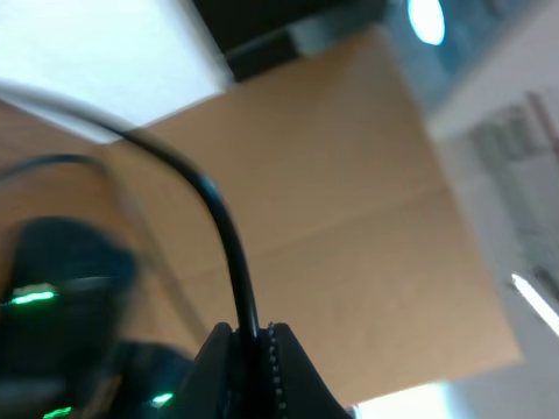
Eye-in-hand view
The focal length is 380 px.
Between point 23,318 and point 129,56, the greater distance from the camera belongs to point 129,56.
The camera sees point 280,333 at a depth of 3.4 inches.
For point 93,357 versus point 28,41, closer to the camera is point 93,357.
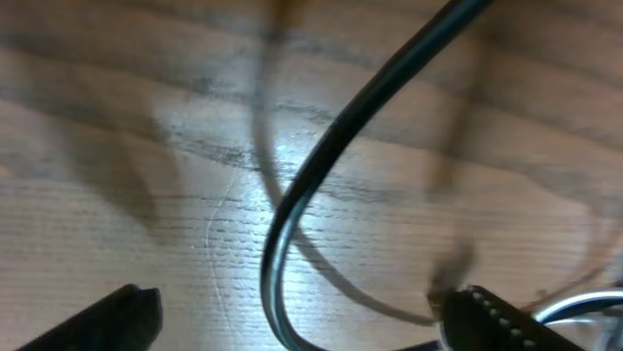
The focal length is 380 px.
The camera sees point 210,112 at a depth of 3.3 inches.
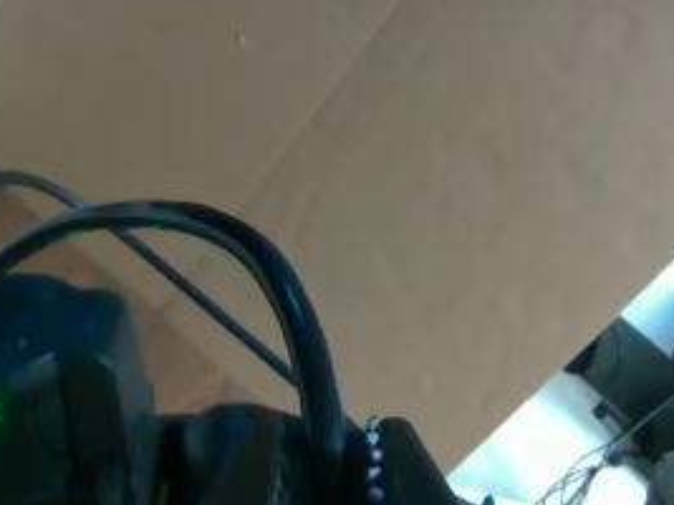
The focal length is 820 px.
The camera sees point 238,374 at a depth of 41.6 inches.
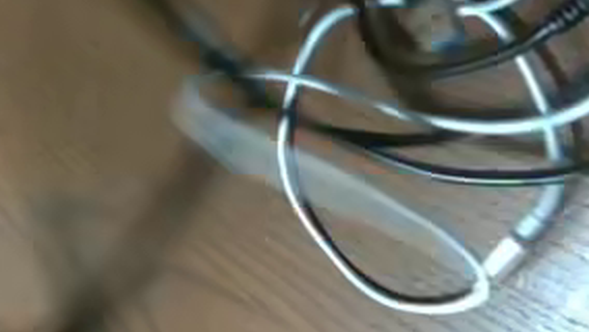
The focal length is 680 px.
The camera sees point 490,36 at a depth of 7.7 inches.
